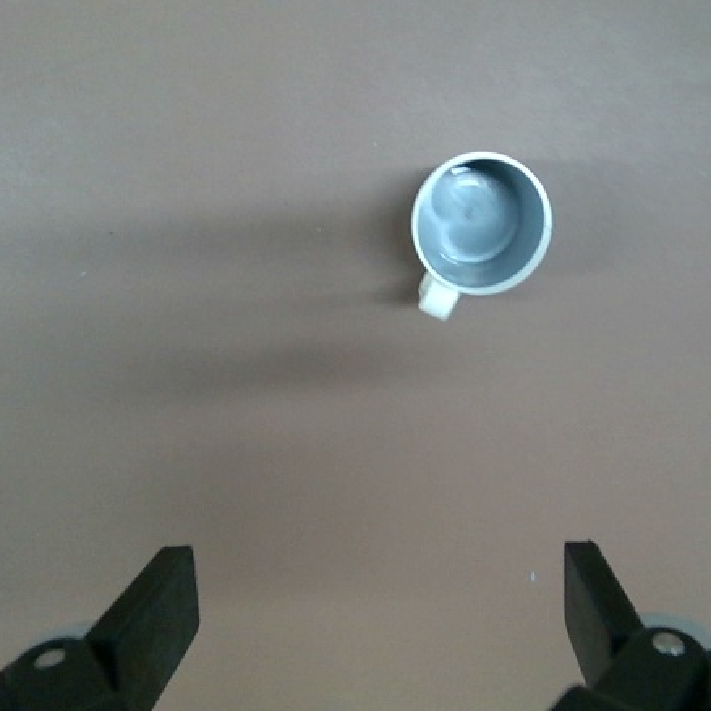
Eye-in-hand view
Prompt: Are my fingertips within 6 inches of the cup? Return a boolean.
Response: False

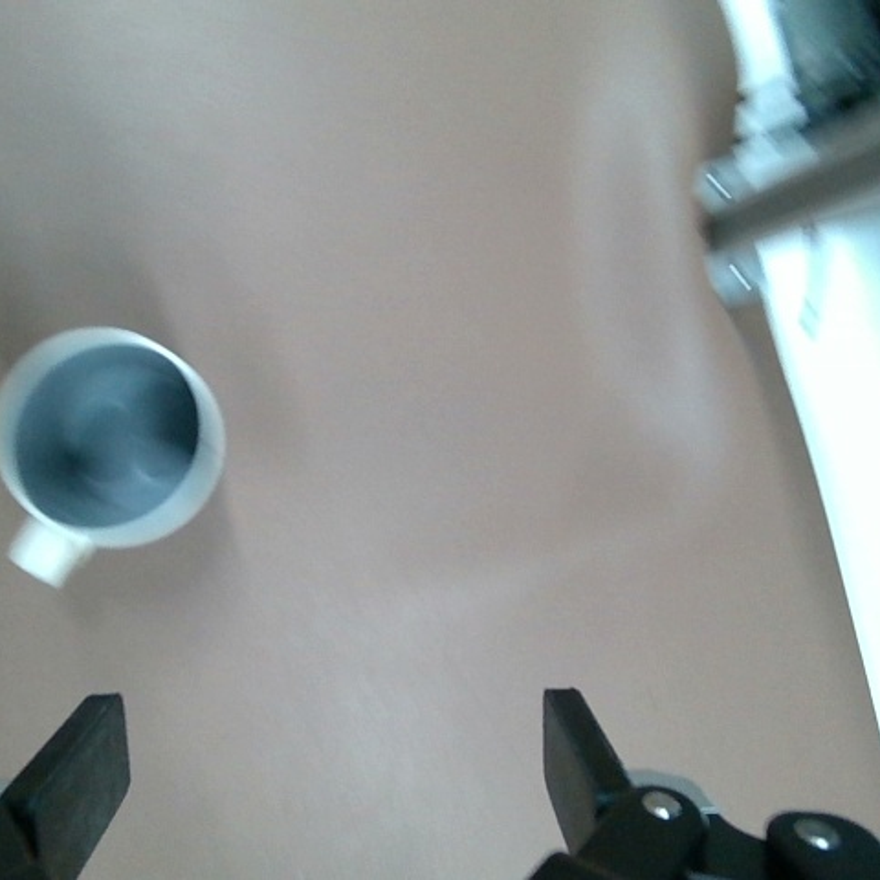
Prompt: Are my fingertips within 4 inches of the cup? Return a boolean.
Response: False

